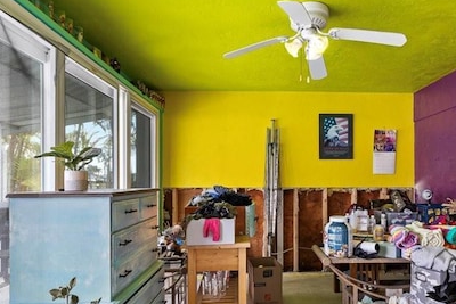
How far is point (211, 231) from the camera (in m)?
2.164
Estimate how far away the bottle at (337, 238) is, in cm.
264.8
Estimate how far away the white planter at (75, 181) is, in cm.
167.4
